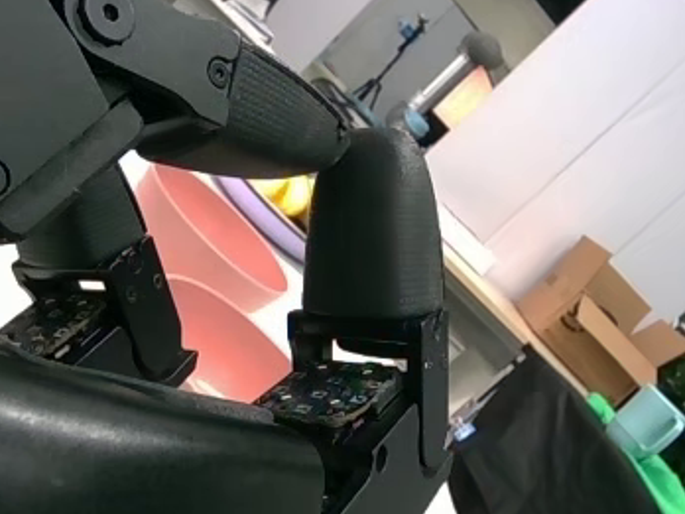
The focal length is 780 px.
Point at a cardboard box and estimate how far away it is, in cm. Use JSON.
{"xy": [585, 314], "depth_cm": 201.3}
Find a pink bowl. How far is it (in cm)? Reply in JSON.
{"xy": [205, 310], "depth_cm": 37.7}
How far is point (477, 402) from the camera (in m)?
1.172
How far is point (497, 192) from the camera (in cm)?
215.0
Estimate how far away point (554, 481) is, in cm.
100.5
